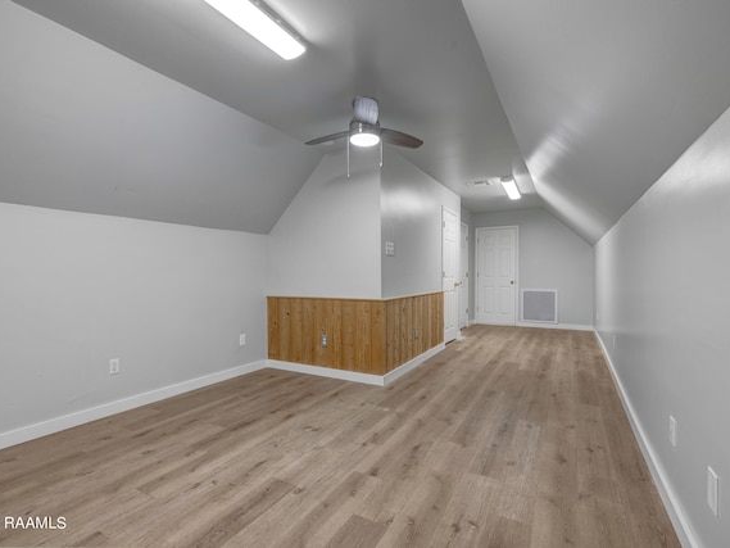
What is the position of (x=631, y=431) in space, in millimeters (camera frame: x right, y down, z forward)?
(1859, 1100, 2546)

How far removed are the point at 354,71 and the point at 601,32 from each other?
1.50 m

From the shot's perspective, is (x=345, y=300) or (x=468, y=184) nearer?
(x=345, y=300)

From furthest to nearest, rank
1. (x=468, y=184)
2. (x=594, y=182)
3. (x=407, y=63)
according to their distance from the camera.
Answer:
(x=468, y=184)
(x=594, y=182)
(x=407, y=63)

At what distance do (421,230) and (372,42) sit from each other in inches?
112

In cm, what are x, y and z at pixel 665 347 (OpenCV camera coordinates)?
(150, 37, 183)

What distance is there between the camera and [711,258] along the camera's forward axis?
4.11ft

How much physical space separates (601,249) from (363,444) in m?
4.54

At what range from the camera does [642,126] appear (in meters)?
1.50

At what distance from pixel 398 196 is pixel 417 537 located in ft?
10.5

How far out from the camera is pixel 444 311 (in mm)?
5472

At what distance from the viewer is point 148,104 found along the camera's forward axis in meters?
2.41

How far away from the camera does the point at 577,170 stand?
9.00 ft

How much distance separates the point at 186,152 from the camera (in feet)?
9.48

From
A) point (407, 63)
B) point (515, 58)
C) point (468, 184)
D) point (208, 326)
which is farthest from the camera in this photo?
point (468, 184)

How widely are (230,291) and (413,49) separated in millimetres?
2957

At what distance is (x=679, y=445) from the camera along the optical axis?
1589mm

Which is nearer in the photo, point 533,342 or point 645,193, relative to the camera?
point 645,193

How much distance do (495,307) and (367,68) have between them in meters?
6.45

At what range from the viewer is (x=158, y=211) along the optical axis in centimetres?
316

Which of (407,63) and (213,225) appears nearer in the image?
(407,63)

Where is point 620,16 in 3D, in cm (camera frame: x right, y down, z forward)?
(69, -70, 99)

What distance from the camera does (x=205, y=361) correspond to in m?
3.68
